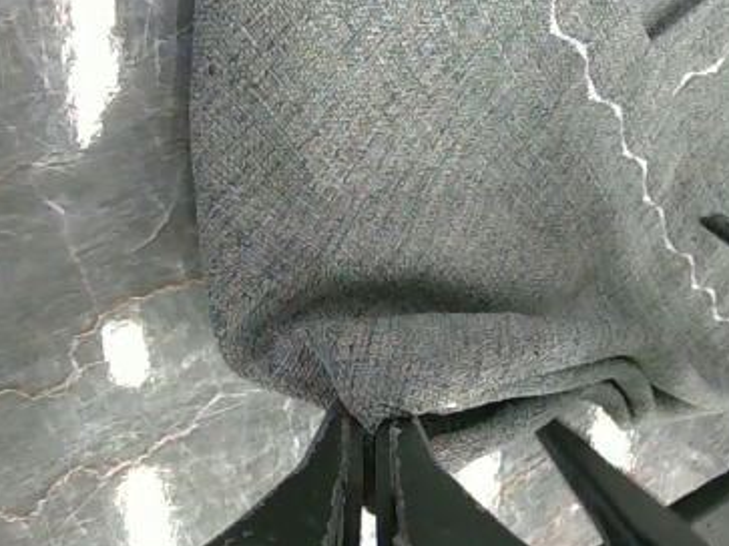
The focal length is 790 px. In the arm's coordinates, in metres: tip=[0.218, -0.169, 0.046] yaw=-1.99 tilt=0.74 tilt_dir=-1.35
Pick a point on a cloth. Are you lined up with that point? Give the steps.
Cloth: pixel (493, 61)
Where the gripper would land if it went straight down: (271, 337)
Gap right in the picture ≈ 0.062 m
Gap up in the picture ≈ 0.055 m
Picture right, in the arm's axes = (cos(yaw), sin(yaw)) = (cos(-1.99), sin(-1.99)) = (-0.407, -0.913)
Picture up, in the arm's axes = (-sin(yaw), cos(yaw)) = (0.913, -0.407)
Move = gap right * picture right + gap up * picture up = 0.062 * (-0.407, -0.913) + 0.055 * (0.913, -0.407) = (0.025, -0.079) m
Target = tip + move = (0.218, -0.169) + (0.025, -0.079) = (0.243, -0.248) m
Distance to move = sqrt(0.025^2 + (-0.079)^2) = 0.083 m
Lined up (within 0.02 m)? 0.083 >= 0.02, so no
